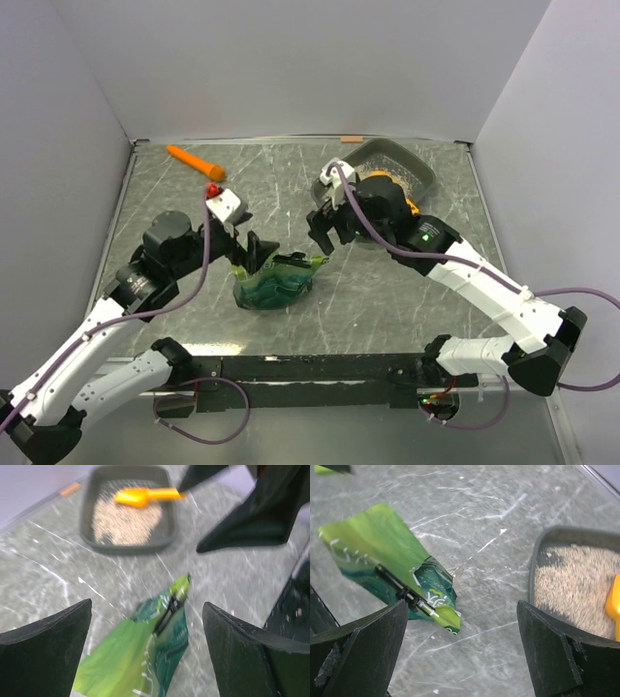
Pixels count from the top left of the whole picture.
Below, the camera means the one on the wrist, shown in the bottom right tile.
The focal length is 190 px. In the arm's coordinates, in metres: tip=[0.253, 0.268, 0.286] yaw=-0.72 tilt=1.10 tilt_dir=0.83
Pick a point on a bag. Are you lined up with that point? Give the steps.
Bag: pixel (382, 552)
Spot straight below the gripper: (462, 616)
Gap right in the image ≈ -0.117 m
Gap up in the image ≈ 0.086 m
Image right, in the arm's axes = (cos(yaw), sin(yaw)) = (cos(-0.72), sin(-0.72)) = (0.752, -0.659)
Image up, in the arm's axes = (-sin(yaw), cos(yaw)) = (0.659, 0.752)
Move = gap right * image right + gap up * image up = -0.117 * (0.752, -0.659) + 0.086 * (0.659, 0.752) = (-0.031, 0.142) m
Target = tip + move = (0.253, 0.268) + (-0.031, 0.142) = (0.222, 0.410) m
Distance to move = sqrt((-0.031)^2 + 0.142^2) = 0.145 m
Lined up (within 0.02 m)? 0.145 >= 0.02, so no
